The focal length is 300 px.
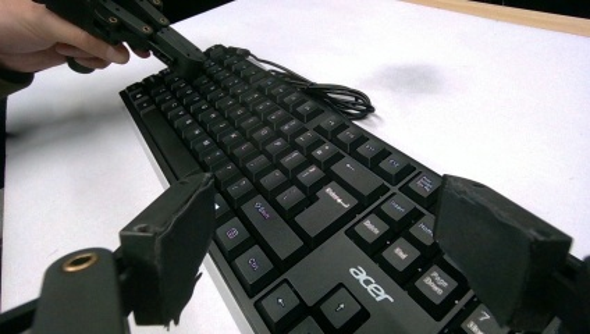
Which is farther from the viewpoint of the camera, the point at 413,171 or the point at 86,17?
the point at 86,17

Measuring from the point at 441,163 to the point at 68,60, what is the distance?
0.34 m

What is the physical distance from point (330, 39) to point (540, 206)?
0.28 meters

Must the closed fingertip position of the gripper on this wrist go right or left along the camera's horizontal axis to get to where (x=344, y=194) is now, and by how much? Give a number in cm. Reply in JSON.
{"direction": "right", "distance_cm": 1.9}

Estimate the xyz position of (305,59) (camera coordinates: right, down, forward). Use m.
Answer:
(0.012, -0.122, 0.342)

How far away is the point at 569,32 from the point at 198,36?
451 millimetres

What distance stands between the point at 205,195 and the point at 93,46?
0.761ft

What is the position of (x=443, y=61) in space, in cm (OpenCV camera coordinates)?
(14.5, -10.2, 29.3)

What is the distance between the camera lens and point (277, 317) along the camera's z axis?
13.3 cm

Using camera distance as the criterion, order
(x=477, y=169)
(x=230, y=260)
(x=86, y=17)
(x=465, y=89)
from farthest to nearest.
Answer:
(x=465, y=89)
(x=86, y=17)
(x=477, y=169)
(x=230, y=260)

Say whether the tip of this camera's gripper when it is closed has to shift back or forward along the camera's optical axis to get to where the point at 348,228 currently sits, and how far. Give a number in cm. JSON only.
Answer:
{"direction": "forward", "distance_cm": 4.7}

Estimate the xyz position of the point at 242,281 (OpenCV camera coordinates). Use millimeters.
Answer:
(-26, 57, 150)

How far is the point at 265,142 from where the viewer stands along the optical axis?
21.7 cm

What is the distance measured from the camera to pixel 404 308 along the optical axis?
129mm

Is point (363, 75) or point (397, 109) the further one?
point (363, 75)

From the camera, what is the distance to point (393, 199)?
0.16 meters

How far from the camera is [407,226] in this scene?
0.15 m

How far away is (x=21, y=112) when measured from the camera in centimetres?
36.9

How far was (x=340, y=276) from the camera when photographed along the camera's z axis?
0.471 feet

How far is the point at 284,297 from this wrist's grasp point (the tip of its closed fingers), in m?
0.06

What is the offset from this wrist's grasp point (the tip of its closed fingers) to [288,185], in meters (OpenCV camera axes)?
(-0.012, 0.005, 0.075)

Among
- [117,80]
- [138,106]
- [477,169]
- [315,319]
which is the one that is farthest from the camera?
[117,80]

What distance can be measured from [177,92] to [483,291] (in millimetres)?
290

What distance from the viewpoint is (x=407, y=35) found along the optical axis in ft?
1.13

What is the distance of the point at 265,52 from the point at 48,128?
25.8 centimetres

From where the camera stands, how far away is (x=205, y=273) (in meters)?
0.17

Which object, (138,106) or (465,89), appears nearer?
(465,89)
